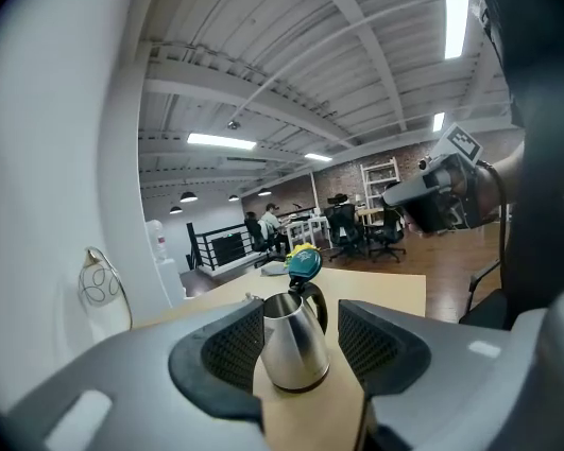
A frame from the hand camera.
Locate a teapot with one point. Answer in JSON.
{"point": [294, 340]}
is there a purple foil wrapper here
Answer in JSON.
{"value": false}
